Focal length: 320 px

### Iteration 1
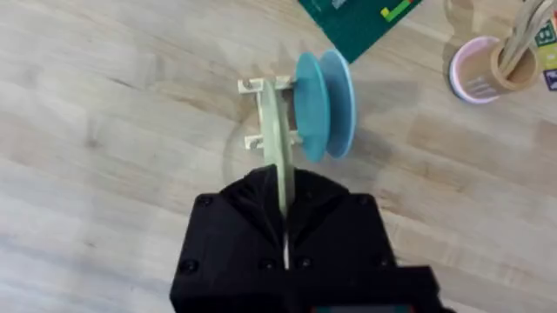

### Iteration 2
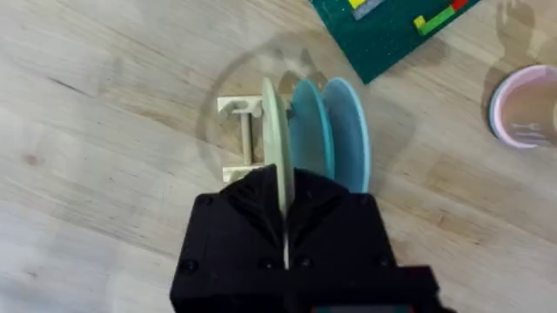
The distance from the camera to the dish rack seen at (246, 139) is 0.307 m.
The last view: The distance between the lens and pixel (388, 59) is 0.300 m.
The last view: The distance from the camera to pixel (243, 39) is 0.295 m.
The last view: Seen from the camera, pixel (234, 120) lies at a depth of 0.312 m.
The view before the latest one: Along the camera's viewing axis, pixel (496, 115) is 0.416 m out.
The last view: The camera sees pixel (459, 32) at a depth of 0.302 m.
